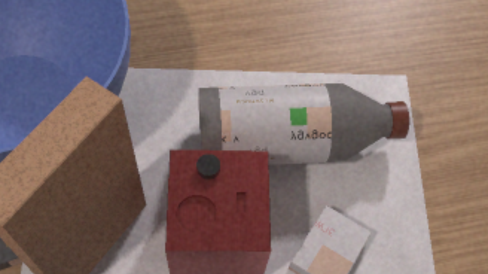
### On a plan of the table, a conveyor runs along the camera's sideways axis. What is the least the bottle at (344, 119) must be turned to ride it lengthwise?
around 4°

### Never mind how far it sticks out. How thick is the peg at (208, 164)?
around 16 millimetres

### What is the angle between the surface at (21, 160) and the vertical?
around 90°

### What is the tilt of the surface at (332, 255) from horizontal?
around 0°

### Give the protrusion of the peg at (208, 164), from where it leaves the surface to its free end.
around 7 millimetres

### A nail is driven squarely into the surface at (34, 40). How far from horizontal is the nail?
around 54°

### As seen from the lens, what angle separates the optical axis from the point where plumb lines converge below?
around 29°

